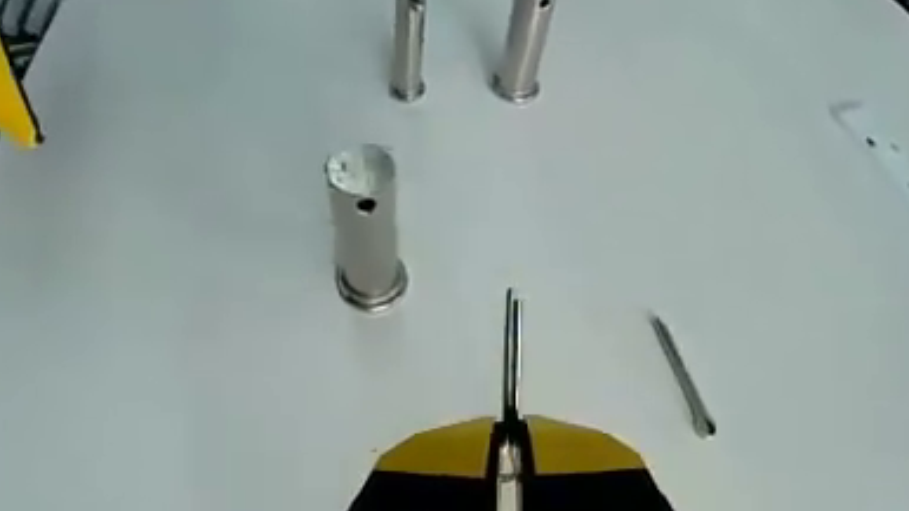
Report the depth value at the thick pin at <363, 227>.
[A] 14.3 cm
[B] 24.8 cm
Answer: [A] 14.3 cm
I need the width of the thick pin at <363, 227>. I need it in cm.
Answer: 2.0 cm
